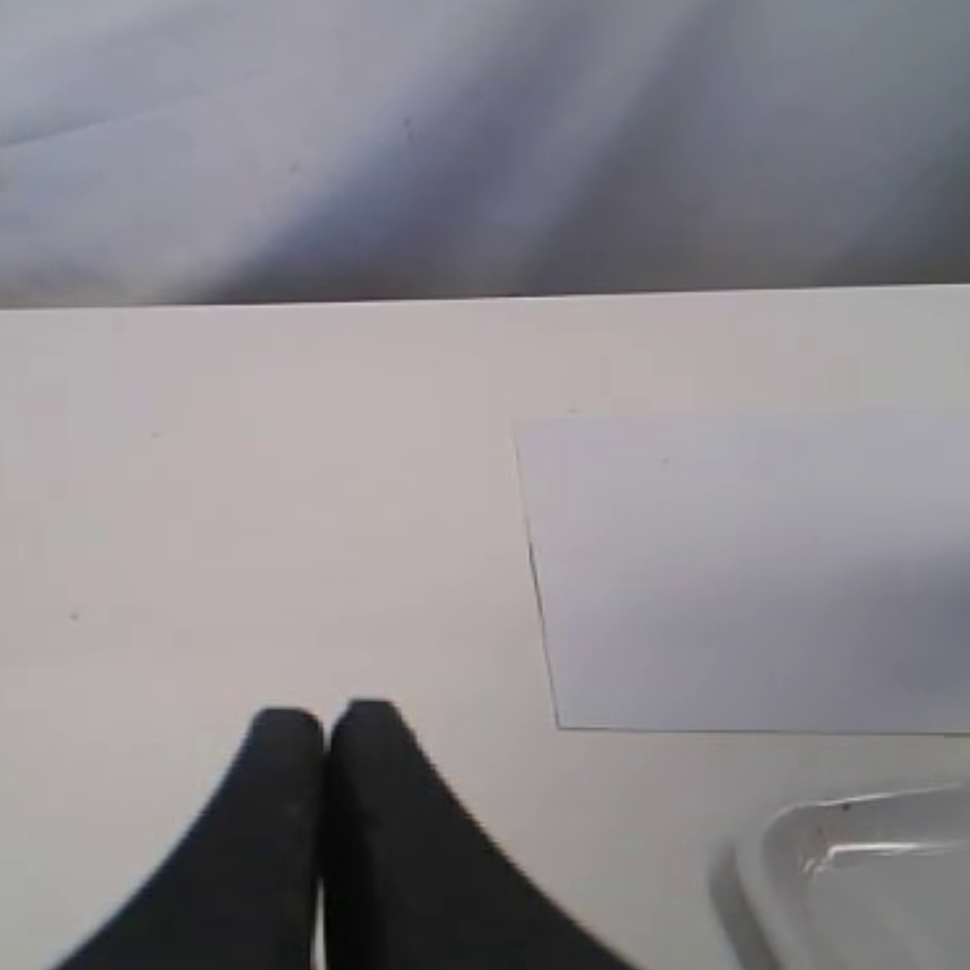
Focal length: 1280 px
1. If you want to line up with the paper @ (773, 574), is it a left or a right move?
right
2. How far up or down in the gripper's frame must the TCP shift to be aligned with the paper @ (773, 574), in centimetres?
12.6 cm down
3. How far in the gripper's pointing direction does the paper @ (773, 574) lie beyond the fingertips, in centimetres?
35.1 cm
